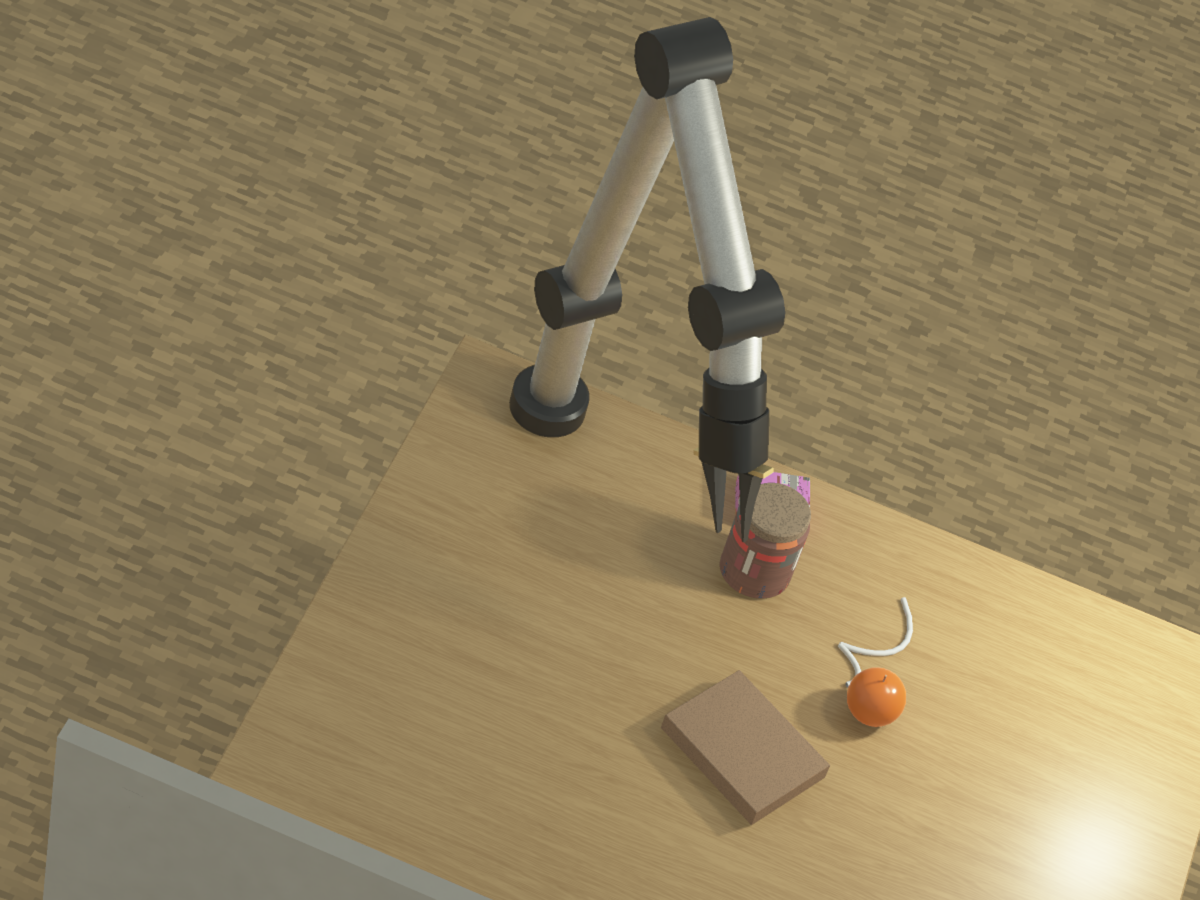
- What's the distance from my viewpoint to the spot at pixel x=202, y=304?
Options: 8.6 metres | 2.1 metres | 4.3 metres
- 4.3 metres
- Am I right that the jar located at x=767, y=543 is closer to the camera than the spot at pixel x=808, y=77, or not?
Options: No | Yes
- Yes
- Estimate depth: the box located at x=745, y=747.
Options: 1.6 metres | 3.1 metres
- 3.1 metres
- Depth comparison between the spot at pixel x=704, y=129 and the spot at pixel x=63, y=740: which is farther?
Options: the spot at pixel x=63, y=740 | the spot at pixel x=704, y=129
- the spot at pixel x=704, y=129
